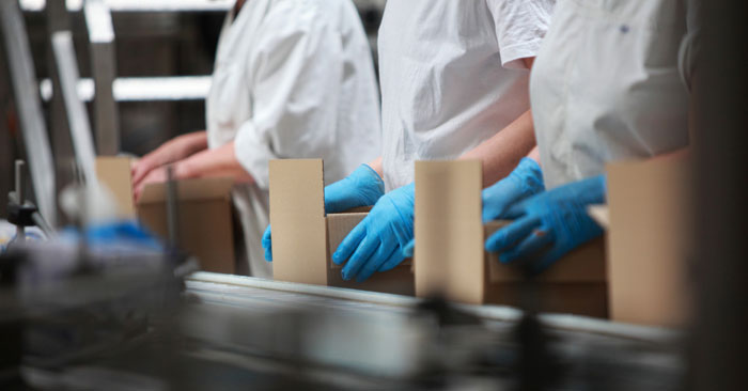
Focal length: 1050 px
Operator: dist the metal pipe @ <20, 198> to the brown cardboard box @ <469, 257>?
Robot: I'd say 3.2 ft.
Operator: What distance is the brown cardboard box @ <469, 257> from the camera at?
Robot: It's 5.1 ft away.
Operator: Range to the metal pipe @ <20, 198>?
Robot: Close to 6.7 ft.
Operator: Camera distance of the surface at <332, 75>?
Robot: About 9.3 ft.
